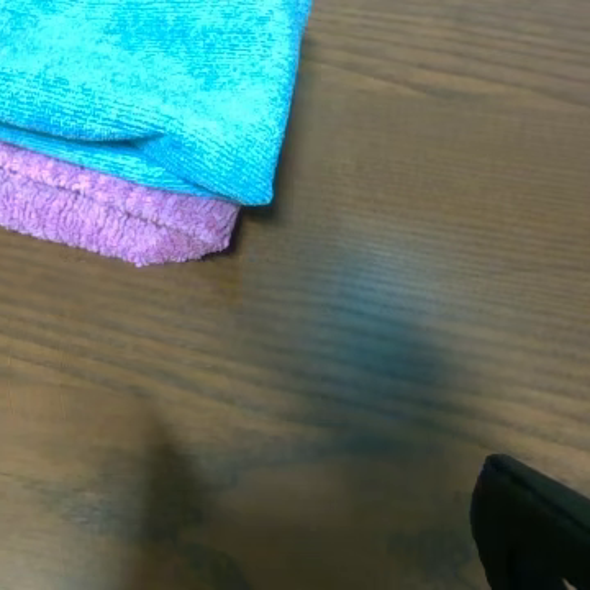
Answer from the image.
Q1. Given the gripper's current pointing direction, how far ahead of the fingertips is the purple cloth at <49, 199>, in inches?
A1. 5.5 in.

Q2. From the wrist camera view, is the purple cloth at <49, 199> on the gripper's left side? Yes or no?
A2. Yes.

